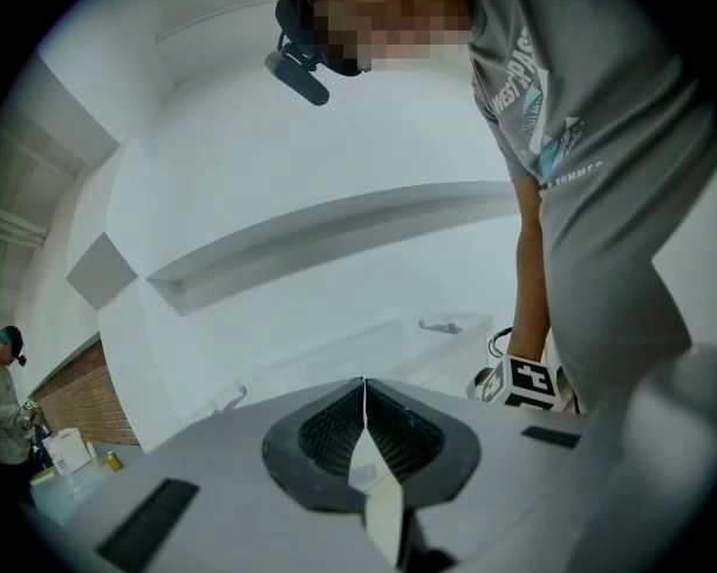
Query: The spot at pixel column 497, row 307 and the spot at pixel column 336, row 333: which one is nearer to the camera?
Result: the spot at pixel column 336, row 333
Query: camera to the spot at pixel column 366, row 234 distance pls
(Unit: millimeters)
Result: 674 mm
Query: Tell me: the spot at pixel column 353, row 179 or the basket at column 376, row 350, which is nearer the camera?
Result: the spot at pixel column 353, row 179
Query: Can you tell if the spot at pixel column 341, row 148 is more than 1000 mm away from the camera? (Y/N)
Result: N
Query: does the spot at pixel column 311, row 340 exceed 320 mm in distance from the camera
(Y/N)
Result: Y
Query: How much distance separates the camera from the spot at pixel column 400, row 188, in millimeters?
Result: 544 mm
